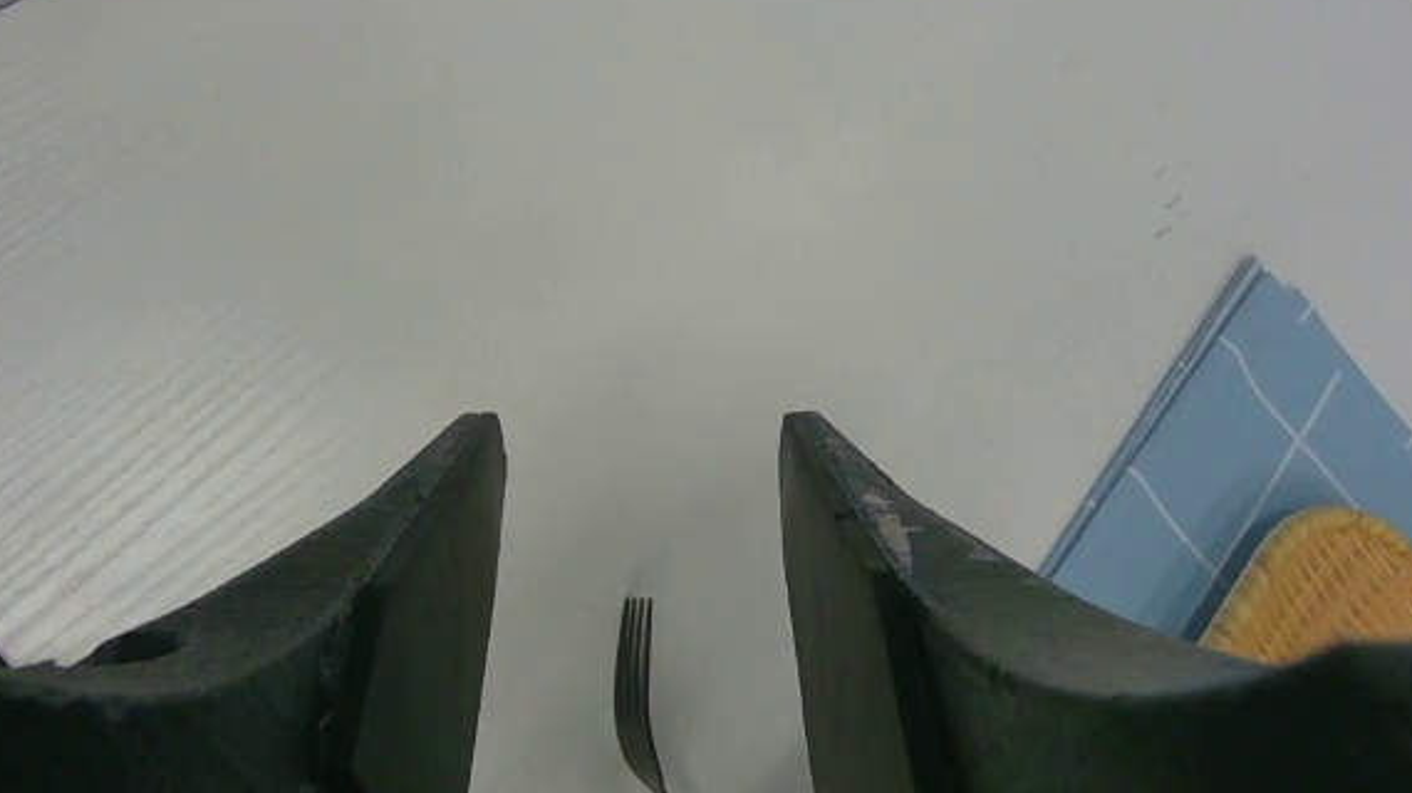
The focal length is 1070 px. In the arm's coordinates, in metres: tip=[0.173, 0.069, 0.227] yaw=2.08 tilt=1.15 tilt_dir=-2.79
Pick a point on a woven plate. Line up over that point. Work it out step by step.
Woven plate: at (1341, 586)
Spot straight below the gripper: (427, 512)
Gap right in the image ≈ 0.384 m
Gap up in the image ≈ -0.030 m
Image right, in the arm's axes = (cos(yaw), sin(yaw)) = (cos(2.08), sin(2.08)) = (-0.487, 0.873)
Image up, in the arm's axes = (-sin(yaw), cos(yaw)) = (-0.873, -0.487)
Move = gap right × image right + gap up × image up = 0.384 × (-0.487, 0.873) + (-0.030) × (-0.873, -0.487) = (-0.161, 0.350) m
Goal = tip + move = (0.173, 0.069) + (-0.161, 0.350) = (0.012, 0.419) m
Length of the move = √((-0.161)² + 0.350²) = 0.385 m
Lined up already (within 0.02 m)? 0.385 ≥ 0.02, so no
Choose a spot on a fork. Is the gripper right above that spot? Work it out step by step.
Fork: at (632, 648)
Spot straight below the gripper: (427, 512)
Gap right in the image ≈ 0.071 m
Gap up in the image ≈ -0.045 m
Image right, in the arm's axes = (cos(yaw), sin(yaw)) = (cos(2.08), sin(2.08)) = (-0.487, 0.873)
Image up, in the arm's axes = (-sin(yaw), cos(yaw)) = (-0.873, -0.487)
Move = gap right × image right + gap up × image up = 0.071 × (-0.487, 0.873) + (-0.045) × (-0.873, -0.487) = (0.005, 0.084) m
Goal = tip + move = (0.173, 0.069) + (0.005, 0.084) = (0.178, 0.153) m
Length of the move = √(0.005² + 0.084²) = 0.084 m
Lined up (within 0.02 m)? 0.084 ≥ 0.02, so no
